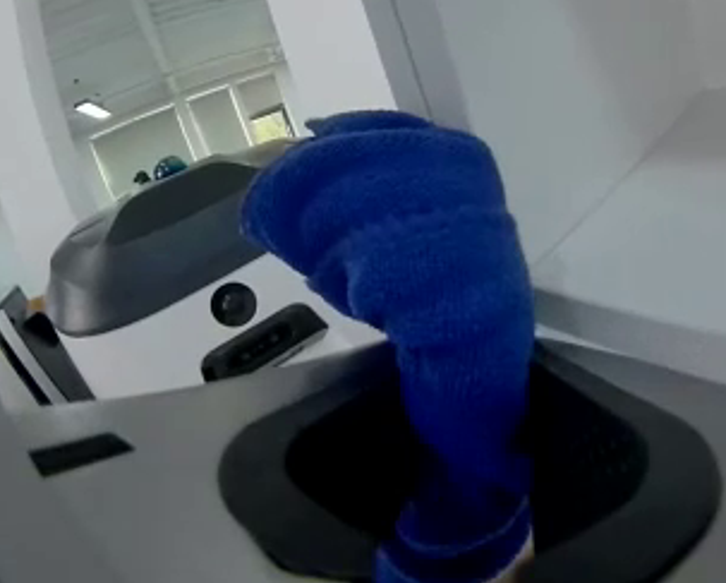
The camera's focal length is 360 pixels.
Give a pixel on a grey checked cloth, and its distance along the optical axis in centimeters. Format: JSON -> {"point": null, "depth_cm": null}
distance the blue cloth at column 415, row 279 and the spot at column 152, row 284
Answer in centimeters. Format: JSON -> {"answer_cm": 41.7}
